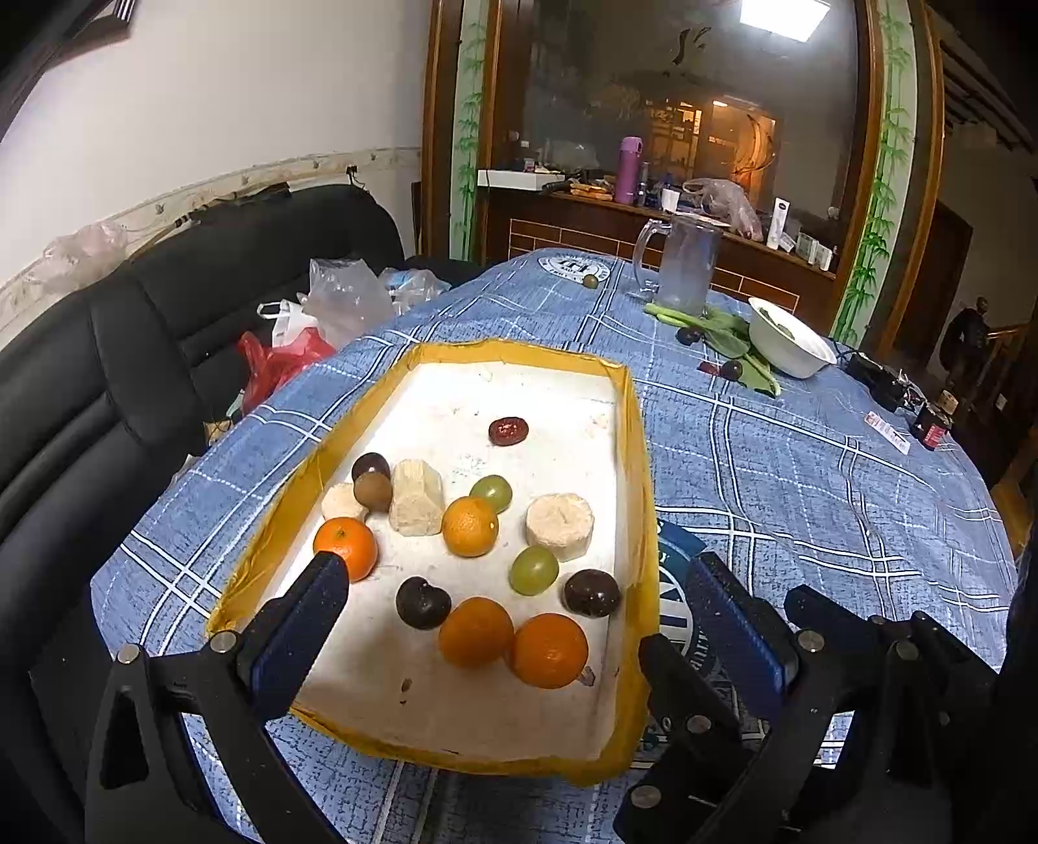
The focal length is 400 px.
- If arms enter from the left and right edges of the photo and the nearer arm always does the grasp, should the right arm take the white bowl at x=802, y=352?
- yes
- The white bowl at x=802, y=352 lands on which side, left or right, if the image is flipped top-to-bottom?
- right
